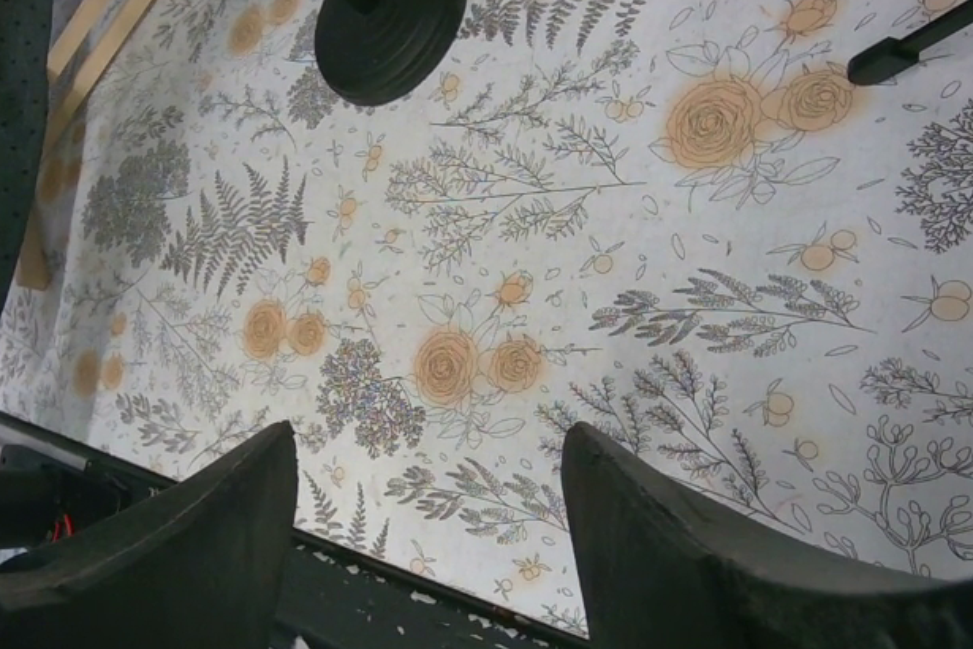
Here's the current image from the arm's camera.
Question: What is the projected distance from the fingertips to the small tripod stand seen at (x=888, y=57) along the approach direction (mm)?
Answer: 164 millimetres

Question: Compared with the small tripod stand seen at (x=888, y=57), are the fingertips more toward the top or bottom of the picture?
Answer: bottom

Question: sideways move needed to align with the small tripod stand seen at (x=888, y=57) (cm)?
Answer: right by 17.0 centimetres

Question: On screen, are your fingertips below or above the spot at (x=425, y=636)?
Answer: above

